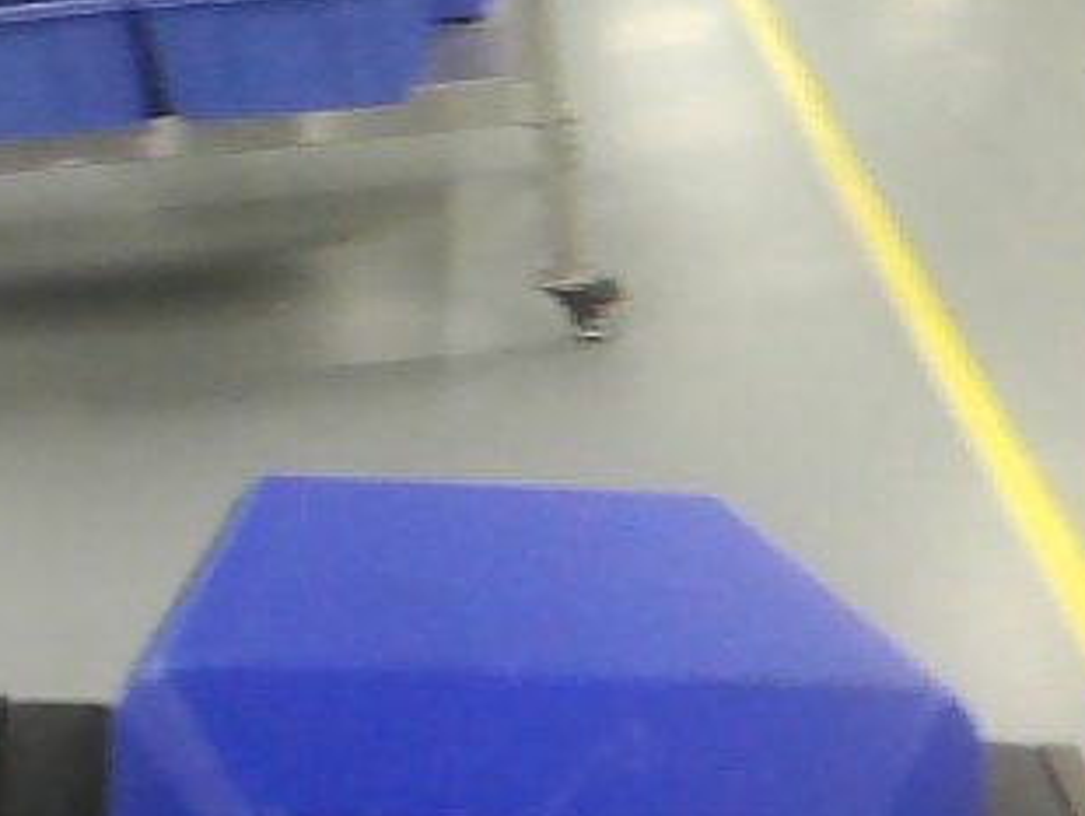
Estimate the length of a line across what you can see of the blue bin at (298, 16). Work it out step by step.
Physical span ≈ 36.1 cm
Edges: (147, 30), (426, 6)
Span in the image = √((426 − 147)² + (30 − 6)²) = 280 px
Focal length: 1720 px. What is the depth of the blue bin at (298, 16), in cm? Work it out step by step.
Depth = focal length × physical span ÷ span in the image = 1720 × 36.1 ÷ 280 = 221.8 cm
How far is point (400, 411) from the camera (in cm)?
231.6
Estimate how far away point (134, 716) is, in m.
0.086
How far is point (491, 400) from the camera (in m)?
2.315
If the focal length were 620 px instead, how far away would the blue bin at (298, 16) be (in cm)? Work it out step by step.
Depth = focal length × physical span ÷ span in the image = 620 × 36.1 ÷ 280 = 79.9 cm
